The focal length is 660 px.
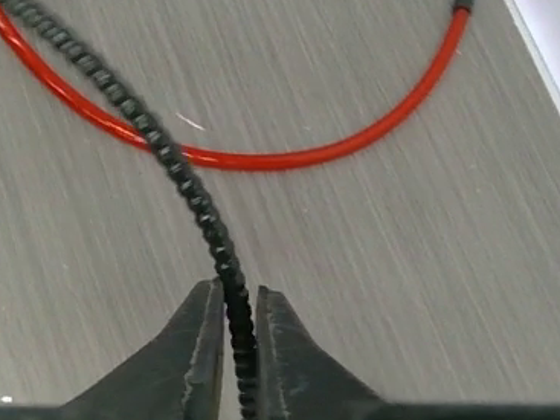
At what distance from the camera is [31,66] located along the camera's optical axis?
0.491 m

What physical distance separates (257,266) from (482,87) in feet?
0.885

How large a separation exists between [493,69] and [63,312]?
42.7cm

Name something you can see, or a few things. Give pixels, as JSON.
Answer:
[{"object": "red cable", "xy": [273, 161]}]

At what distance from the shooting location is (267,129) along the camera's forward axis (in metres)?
0.534

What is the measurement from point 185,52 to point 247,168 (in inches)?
4.34

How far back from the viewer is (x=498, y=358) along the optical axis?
52.8 centimetres

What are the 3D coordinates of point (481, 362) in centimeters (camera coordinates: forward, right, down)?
(52.3, 15.8, 12.0)

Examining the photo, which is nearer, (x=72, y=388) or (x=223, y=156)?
(x=72, y=388)

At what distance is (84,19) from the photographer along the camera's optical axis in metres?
0.522

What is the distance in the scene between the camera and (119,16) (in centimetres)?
53.1

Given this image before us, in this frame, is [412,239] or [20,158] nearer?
[20,158]

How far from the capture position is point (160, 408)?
7.8cm

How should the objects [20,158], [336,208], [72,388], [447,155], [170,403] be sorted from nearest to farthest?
[170,403] → [72,388] → [20,158] → [336,208] → [447,155]

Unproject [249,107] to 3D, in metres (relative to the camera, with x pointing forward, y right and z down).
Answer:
(0.536, -0.025, -0.082)

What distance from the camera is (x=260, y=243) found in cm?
50.5

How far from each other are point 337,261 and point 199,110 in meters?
0.162

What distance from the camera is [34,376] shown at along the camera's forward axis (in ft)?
1.430
